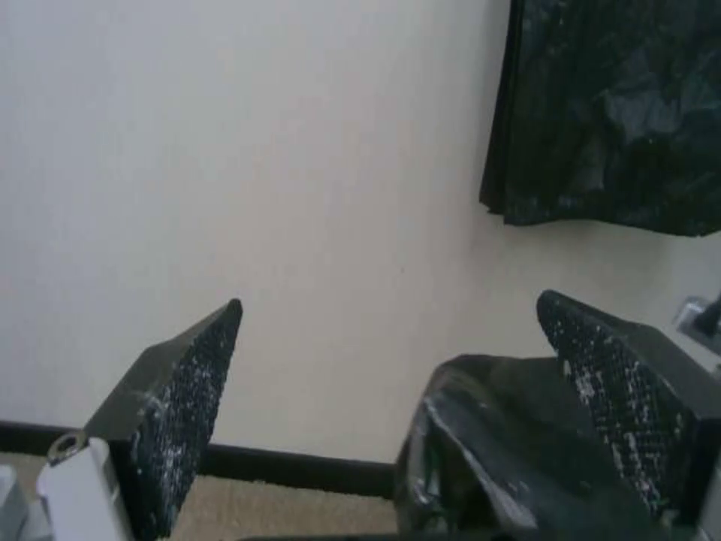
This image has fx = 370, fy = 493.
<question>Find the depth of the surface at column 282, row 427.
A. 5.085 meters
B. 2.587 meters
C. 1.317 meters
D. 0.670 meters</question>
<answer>D</answer>
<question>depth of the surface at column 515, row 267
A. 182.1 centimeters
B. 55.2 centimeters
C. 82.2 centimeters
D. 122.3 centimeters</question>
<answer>B</answer>
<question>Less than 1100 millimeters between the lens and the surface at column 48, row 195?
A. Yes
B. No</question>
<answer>A</answer>
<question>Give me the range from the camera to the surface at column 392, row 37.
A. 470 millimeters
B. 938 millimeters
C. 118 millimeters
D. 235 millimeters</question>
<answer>A</answer>
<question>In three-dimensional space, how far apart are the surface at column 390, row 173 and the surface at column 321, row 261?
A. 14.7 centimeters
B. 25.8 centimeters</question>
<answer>A</answer>
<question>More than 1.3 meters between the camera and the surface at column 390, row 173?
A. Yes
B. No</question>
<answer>B</answer>
